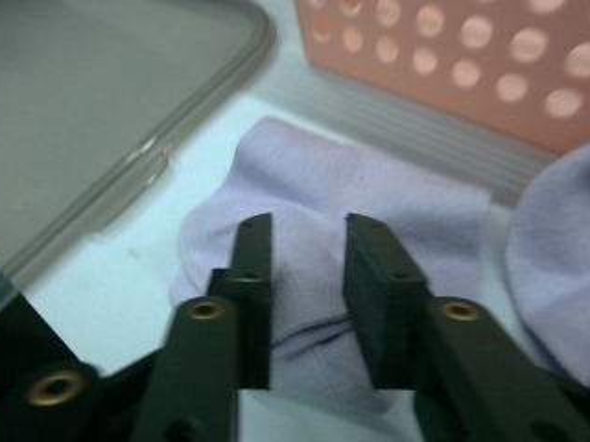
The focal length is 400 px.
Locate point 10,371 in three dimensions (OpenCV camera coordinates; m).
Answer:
(-0.094, 0.049, 0.126)

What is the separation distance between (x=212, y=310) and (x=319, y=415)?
0.044 metres

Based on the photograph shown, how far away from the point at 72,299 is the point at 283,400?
8.6 cm

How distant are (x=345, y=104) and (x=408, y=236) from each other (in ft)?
0.266

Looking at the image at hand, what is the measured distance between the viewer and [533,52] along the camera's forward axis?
11.7 cm

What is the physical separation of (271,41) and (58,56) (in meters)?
0.124

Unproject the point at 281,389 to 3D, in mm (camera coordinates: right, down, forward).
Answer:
(-3, 41, 96)

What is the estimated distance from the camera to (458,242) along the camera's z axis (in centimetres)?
10.2

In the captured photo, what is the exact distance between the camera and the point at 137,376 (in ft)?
0.204

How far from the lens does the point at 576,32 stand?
106 mm

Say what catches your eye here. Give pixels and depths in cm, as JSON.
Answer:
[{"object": "soft light purple sock", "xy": [389, 197], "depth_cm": 10.8}]

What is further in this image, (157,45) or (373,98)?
(157,45)

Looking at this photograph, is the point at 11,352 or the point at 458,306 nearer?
the point at 458,306

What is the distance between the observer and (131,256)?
0.143m

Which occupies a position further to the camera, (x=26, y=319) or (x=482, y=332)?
(x=26, y=319)

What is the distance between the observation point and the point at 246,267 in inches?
3.08

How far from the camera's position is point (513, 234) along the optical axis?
12.4cm

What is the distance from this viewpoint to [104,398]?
57 millimetres
